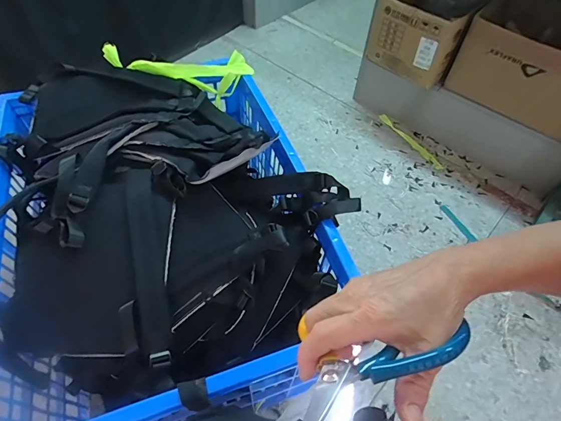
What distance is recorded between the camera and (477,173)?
4.641 ft

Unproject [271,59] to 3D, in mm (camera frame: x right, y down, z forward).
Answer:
(-46, -790, 1856)

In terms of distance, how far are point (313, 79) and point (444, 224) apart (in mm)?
950

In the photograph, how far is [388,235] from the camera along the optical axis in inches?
48.07

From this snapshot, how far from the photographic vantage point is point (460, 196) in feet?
4.325

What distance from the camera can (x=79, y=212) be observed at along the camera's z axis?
0.649 m

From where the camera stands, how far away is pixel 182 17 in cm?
179.7

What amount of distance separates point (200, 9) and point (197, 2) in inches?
1.44

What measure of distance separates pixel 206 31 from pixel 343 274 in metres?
1.752

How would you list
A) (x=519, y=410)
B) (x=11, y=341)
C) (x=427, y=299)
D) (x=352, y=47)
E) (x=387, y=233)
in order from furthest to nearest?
(x=352, y=47) > (x=387, y=233) > (x=519, y=410) > (x=11, y=341) > (x=427, y=299)

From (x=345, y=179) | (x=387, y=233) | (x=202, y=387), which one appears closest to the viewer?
(x=202, y=387)

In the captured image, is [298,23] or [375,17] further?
[298,23]

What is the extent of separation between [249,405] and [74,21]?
4.897ft

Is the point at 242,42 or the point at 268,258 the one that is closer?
the point at 268,258

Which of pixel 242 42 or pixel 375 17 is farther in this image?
pixel 242 42

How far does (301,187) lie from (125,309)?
0.404 meters

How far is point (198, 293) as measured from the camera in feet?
2.001

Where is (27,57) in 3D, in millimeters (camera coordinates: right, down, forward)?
(-969, -583, 1358)

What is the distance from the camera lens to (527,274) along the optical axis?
279 millimetres

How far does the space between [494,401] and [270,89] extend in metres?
1.488

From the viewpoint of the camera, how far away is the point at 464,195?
132.5 cm

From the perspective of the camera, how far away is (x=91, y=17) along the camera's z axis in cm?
134.5

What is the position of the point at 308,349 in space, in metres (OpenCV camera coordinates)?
(0.020, 0.096, 0.246)
